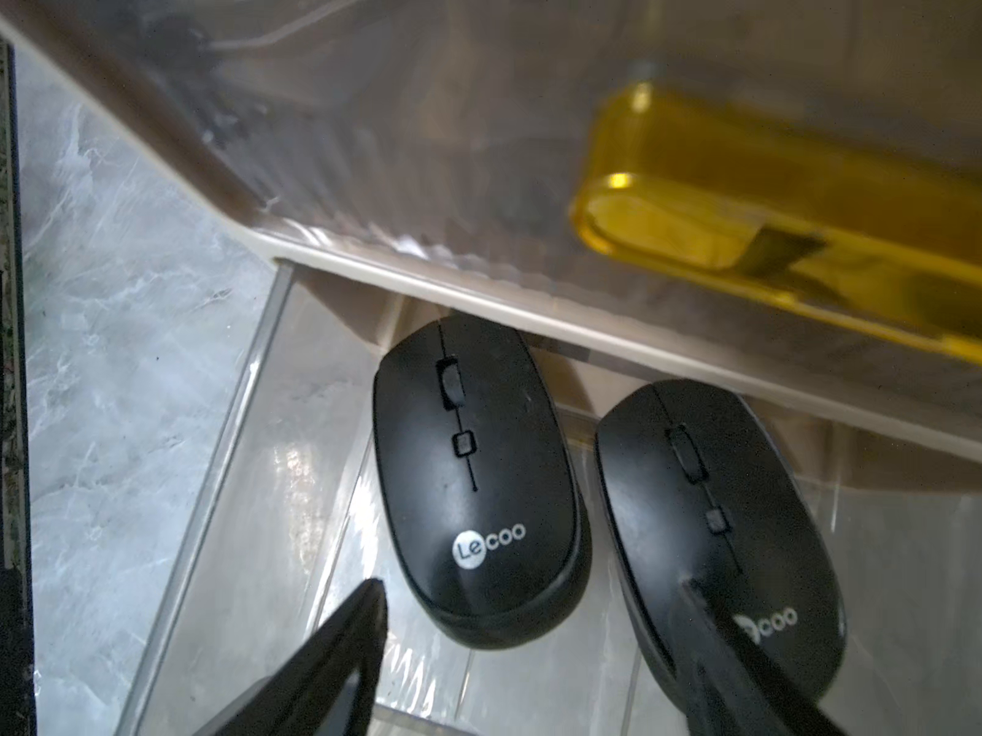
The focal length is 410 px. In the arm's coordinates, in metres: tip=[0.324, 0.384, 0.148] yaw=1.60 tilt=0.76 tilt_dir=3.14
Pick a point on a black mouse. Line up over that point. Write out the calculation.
Black mouse: at (490, 530)
Spot straight below the gripper: (526, 587)
Gap right in the picture ≈ -0.010 m
Gap up in the picture ≈ 0.014 m
Picture right, in the arm's axes = (cos(yaw), sin(yaw)) = (cos(1.60), sin(1.60)) = (-0.029, 1.000)
Picture up, in the arm's axes = (-sin(yaw), cos(yaw)) = (-1.000, -0.029)
Move = gap right × picture right + gap up × picture up = -0.010 × (-0.029, 1.000) + 0.014 × (-1.000, -0.029) = (-0.014, -0.010) m
Goal = tip + move = (0.324, 0.384) + (-0.014, -0.010) = (0.310, 0.374) m
Length of the move = √((-0.014)² + (-0.010)²) = 0.017 m
Lined up to begin with (within 0.02 m)? 0.017 < 0.02, so yes
